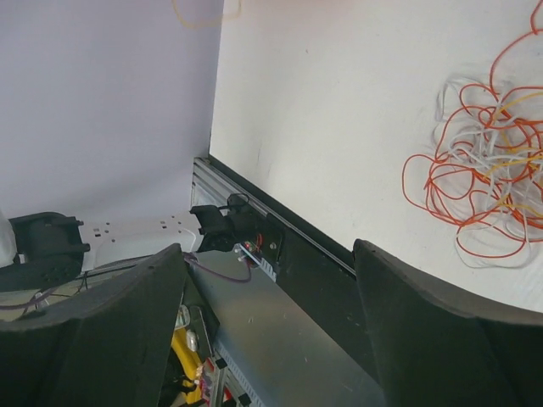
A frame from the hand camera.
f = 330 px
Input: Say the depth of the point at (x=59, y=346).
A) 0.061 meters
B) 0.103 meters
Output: A) 0.061 meters
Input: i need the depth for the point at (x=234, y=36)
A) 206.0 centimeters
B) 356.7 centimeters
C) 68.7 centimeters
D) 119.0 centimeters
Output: C) 68.7 centimeters
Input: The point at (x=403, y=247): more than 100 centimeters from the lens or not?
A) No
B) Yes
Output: A) No
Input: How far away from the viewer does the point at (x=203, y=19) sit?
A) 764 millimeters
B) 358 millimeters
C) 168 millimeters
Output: A) 764 millimeters
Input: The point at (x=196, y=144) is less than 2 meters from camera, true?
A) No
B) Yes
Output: B) Yes
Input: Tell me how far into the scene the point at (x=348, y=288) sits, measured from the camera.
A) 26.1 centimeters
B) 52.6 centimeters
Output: B) 52.6 centimeters
